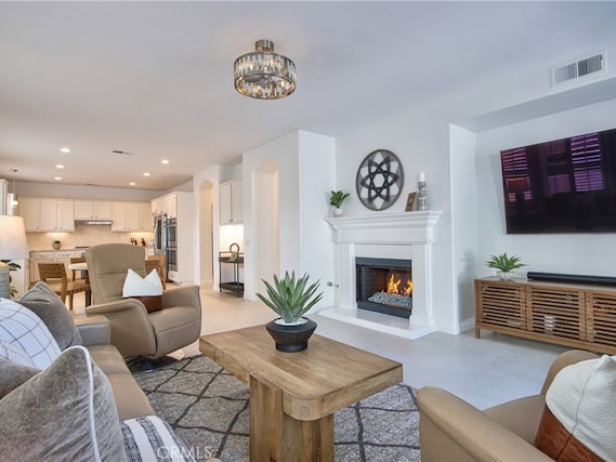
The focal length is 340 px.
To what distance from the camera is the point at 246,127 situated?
4.60m

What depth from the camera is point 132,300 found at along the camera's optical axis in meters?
2.67

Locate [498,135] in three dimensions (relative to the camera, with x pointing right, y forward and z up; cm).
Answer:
(212, 373, 106)

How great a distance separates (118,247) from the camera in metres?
3.35

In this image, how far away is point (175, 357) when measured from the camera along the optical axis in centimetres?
309

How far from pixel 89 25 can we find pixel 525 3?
2889 millimetres

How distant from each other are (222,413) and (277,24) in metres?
2.56

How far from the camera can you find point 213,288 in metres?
7.06

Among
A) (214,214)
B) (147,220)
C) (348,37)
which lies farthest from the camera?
(147,220)

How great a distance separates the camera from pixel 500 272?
3.37 metres

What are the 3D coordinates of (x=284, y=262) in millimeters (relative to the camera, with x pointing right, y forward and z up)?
(-344, 5094, -463)

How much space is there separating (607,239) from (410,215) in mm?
1781

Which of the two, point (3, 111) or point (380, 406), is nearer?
point (380, 406)

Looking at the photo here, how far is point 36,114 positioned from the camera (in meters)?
4.08

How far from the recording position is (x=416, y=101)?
3742 millimetres

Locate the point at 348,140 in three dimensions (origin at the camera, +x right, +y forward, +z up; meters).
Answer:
(0.58, 4.93, 1.31)

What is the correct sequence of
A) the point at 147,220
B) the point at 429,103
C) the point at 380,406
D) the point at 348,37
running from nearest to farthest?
the point at 380,406 < the point at 348,37 < the point at 429,103 < the point at 147,220

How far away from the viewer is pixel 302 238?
476 centimetres

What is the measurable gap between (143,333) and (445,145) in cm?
340

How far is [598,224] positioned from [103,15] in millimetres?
4142

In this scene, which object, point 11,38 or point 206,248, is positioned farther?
point 206,248

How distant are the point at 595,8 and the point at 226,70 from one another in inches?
108

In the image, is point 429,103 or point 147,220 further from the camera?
point 147,220
